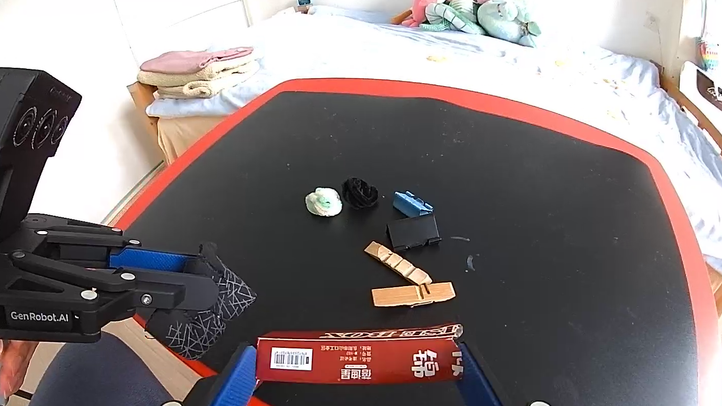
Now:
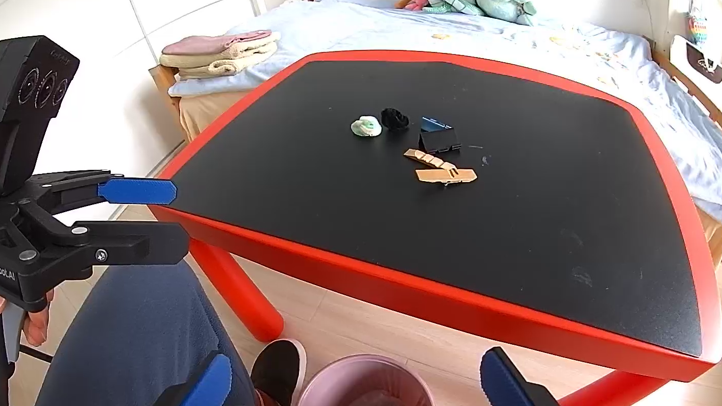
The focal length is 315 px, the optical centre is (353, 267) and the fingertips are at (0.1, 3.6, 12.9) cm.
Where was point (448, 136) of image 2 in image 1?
[424, 226]
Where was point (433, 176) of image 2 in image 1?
[395, 297]
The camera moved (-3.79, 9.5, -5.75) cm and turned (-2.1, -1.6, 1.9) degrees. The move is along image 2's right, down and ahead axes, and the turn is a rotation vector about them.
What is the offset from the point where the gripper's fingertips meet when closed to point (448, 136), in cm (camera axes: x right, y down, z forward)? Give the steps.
Same point in image 1: (424, 226)
Lens distortion: too large to triangulate
Estimated depth ≈ 30.4 cm
Right of the camera ≈ 10.1 cm
Down from the camera ≈ -13.9 cm
Offset = (right, down, depth) − fingertips = (10.1, -13.9, 30.4) − (0.1, 3.6, 12.9) = (10.0, -17.5, 17.5) cm
Between the fingers? no
